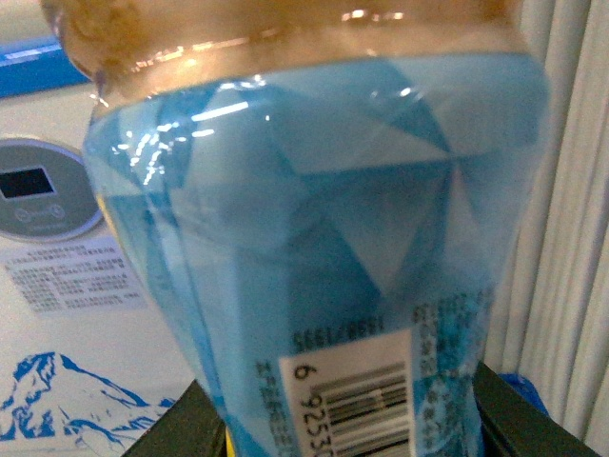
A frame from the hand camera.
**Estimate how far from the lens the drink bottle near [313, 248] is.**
6 centimetres

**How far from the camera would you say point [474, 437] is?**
7 centimetres

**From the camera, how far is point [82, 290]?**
31 centimetres

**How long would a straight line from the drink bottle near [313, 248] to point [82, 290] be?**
32 centimetres

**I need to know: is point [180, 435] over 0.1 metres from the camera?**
no

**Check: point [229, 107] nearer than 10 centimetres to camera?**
yes

